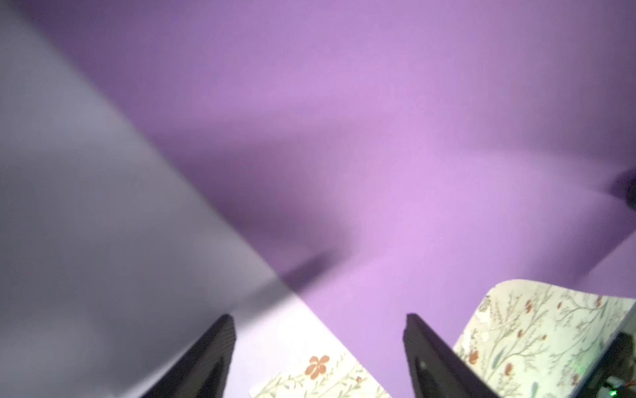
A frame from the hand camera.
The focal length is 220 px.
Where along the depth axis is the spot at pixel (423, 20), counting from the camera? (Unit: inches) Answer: About 4.3 inches.
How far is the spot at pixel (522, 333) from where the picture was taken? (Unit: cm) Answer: Looks like 21.1 centimeters.
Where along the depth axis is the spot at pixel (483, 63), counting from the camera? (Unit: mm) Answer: The camera is 129 millimeters from the spot at pixel (483, 63).
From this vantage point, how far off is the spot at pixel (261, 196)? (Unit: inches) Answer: 4.2 inches or so.
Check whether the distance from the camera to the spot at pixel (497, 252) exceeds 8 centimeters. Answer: Yep.
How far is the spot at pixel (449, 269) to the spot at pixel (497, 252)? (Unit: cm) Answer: They're about 5.7 centimeters apart.
